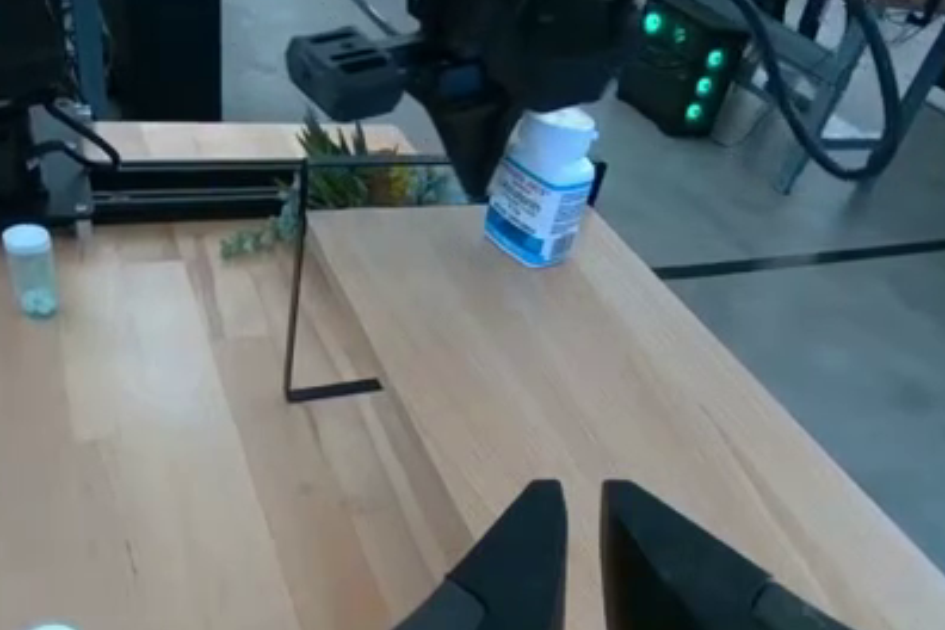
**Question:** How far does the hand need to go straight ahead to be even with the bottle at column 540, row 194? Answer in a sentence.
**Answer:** The fingertips would draw even with the bottle at column 540, row 194 after a forward move of 34.6 centimetres.

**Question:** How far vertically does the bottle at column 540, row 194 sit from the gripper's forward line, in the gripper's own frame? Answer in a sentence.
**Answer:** In gripper coordinates, the vertical delta from the gripper's pointing axis to the bottle at column 540, row 194 is 0.6 centimetres up.

